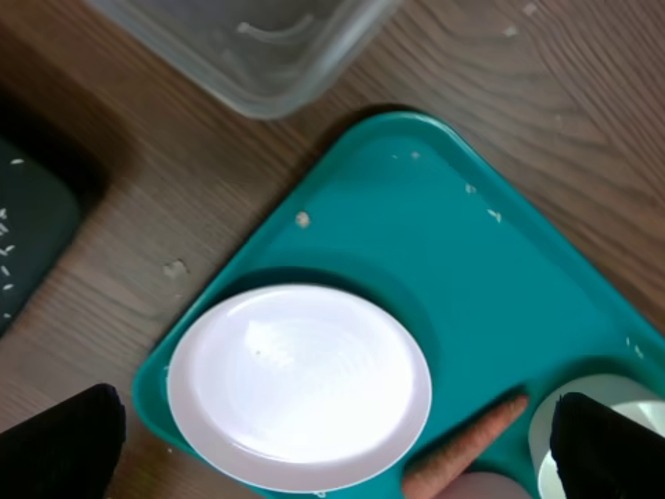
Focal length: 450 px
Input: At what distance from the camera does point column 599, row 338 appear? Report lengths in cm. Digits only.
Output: 32.6
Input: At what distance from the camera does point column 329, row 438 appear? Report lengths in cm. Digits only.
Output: 35.4
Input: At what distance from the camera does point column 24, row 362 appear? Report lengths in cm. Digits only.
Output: 33.6
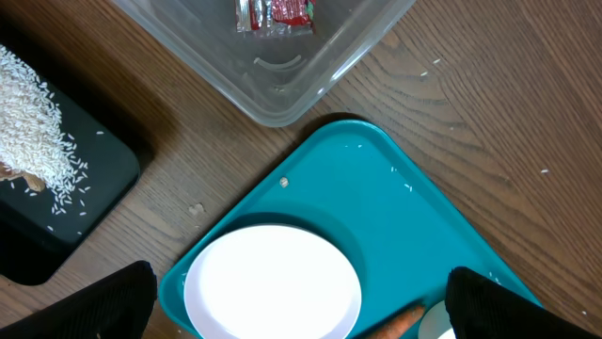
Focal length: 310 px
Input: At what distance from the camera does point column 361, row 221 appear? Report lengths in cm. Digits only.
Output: 31.5
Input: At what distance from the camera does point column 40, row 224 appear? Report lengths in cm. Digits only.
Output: 31.2
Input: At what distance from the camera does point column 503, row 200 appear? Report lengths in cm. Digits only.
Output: 31.3
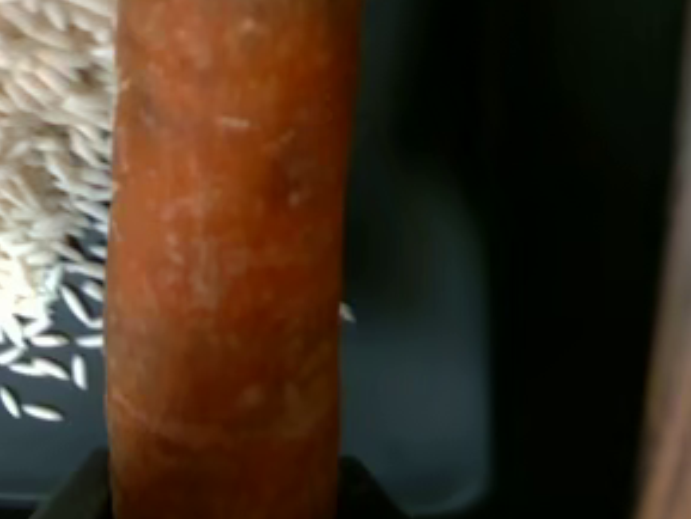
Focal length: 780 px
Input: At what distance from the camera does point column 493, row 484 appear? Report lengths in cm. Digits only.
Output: 14.5
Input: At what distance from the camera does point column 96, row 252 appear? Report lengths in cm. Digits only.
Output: 11.9
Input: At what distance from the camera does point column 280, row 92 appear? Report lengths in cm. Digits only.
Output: 6.4
